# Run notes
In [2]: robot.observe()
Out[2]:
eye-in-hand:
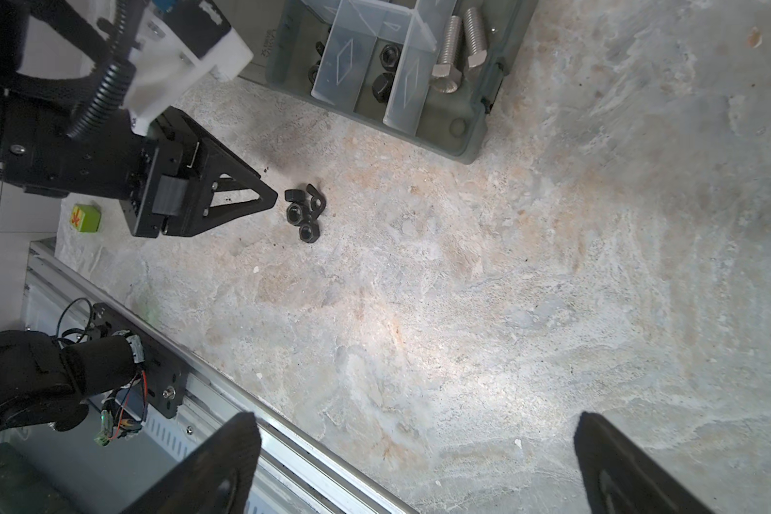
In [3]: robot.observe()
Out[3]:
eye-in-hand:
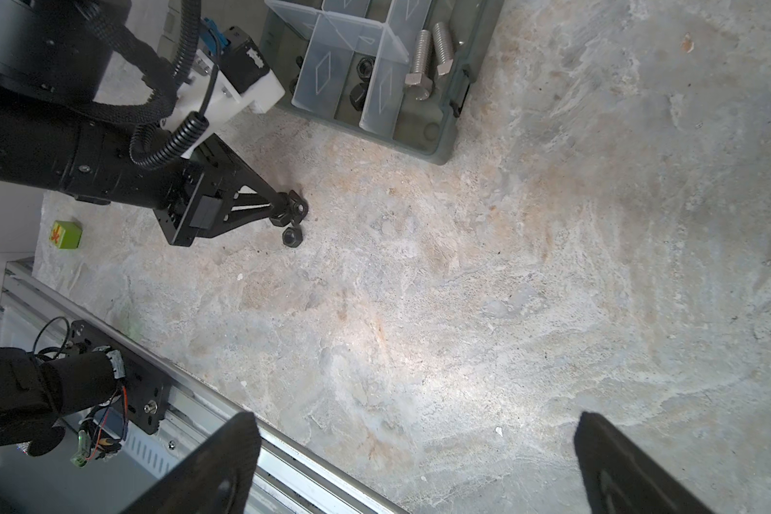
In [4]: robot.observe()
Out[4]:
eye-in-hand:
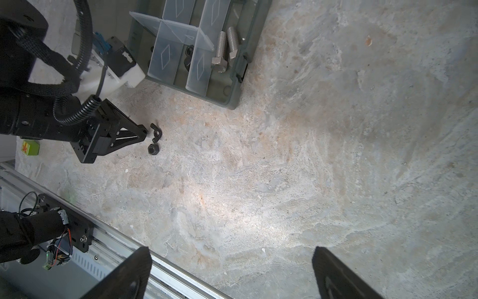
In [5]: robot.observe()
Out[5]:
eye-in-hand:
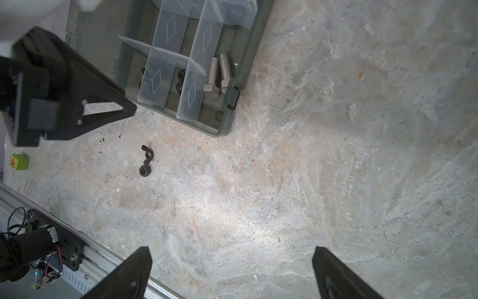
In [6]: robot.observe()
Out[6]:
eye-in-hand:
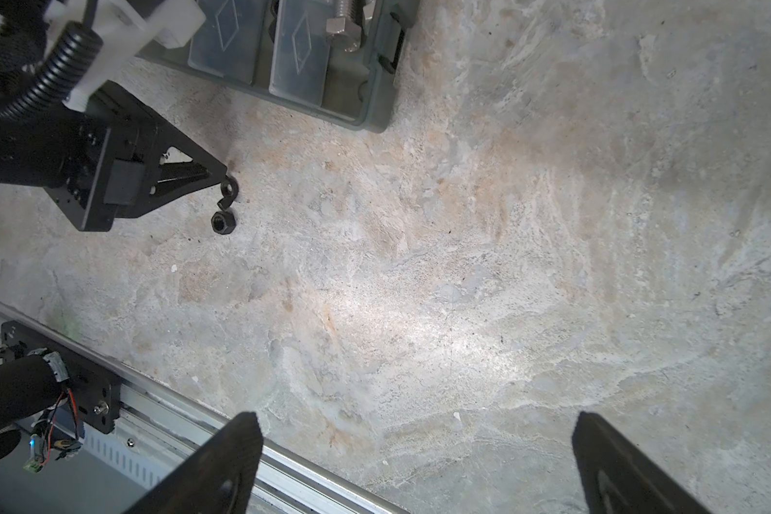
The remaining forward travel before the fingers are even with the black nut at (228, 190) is 9.0in.
